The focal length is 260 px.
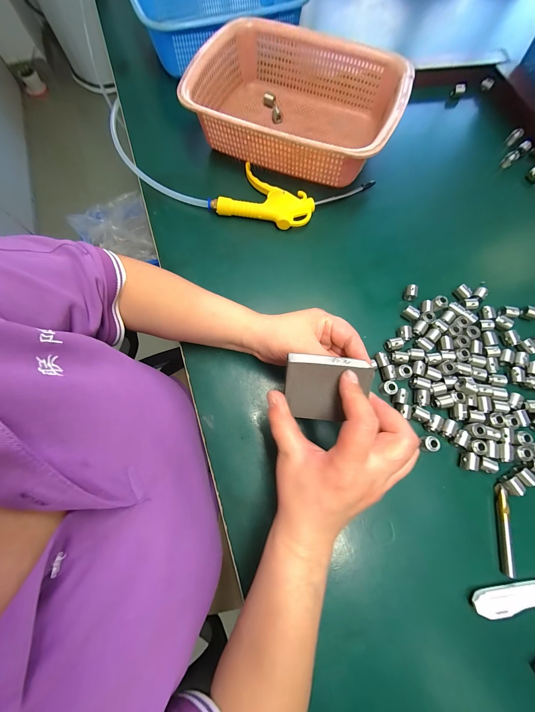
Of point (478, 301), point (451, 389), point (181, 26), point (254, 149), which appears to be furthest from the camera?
point (181, 26)

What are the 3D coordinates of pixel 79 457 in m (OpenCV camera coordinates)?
(-0.130, 0.070, 0.179)

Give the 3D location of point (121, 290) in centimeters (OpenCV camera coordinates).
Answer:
(-15.5, -7.0, 27.6)

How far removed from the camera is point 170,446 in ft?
0.802

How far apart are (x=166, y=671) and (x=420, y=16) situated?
1.265 meters

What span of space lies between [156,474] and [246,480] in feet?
0.323

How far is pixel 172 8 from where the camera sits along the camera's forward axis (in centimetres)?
53.8

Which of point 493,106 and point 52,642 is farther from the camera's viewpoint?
point 493,106

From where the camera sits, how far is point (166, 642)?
0.178 metres

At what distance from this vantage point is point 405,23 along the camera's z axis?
26.13 inches

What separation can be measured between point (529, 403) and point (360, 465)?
0.269 metres

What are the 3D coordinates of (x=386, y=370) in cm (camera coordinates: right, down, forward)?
(14.0, 1.8, 30.4)

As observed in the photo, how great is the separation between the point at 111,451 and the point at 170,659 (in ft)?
0.486

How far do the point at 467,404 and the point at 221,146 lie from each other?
1.604ft

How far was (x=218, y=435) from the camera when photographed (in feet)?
0.963

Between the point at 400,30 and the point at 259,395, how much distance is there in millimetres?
1041

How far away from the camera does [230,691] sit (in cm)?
19.3

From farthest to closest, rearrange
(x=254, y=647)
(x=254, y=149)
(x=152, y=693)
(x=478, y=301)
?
(x=254, y=149), (x=478, y=301), (x=254, y=647), (x=152, y=693)

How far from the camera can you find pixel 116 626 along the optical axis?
0.157m

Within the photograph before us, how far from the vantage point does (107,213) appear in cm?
106.1

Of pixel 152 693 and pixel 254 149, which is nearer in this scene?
pixel 152 693

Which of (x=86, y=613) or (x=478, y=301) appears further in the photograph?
(x=478, y=301)

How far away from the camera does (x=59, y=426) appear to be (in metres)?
0.174
